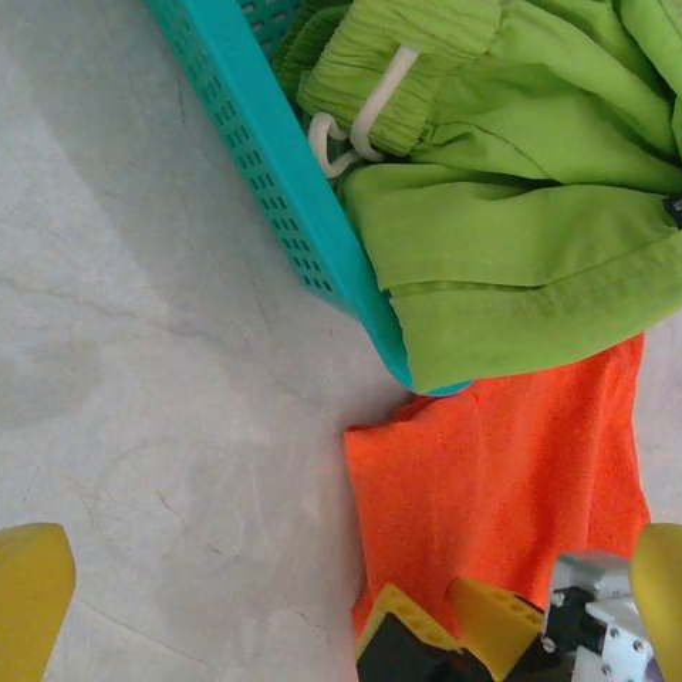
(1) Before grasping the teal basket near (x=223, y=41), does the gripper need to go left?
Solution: yep
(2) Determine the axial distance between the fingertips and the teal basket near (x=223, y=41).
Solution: 11.6 cm
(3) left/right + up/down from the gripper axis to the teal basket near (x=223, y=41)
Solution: left: 3.7 cm, up: 8.0 cm
